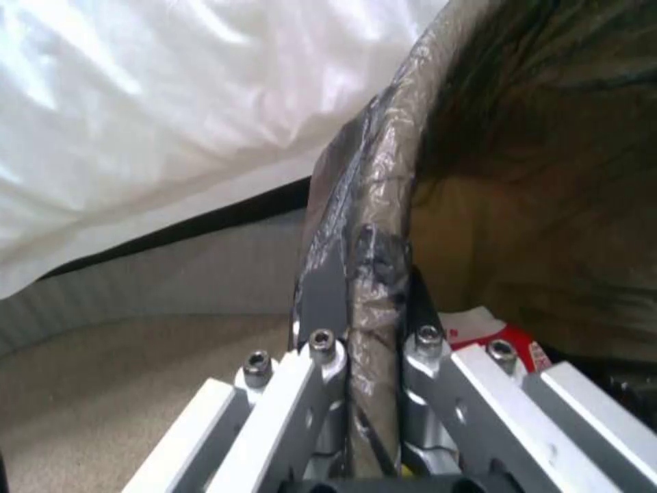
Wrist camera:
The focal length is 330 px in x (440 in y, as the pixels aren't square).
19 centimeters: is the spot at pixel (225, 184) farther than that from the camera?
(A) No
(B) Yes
(B)
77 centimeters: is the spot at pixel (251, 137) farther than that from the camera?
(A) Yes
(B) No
(B)
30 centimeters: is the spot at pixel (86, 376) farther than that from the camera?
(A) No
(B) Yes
(B)
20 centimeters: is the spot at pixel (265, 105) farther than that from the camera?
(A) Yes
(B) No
(A)
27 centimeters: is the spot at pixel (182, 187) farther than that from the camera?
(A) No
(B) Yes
(B)
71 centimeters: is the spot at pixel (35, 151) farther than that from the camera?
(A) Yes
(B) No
(B)
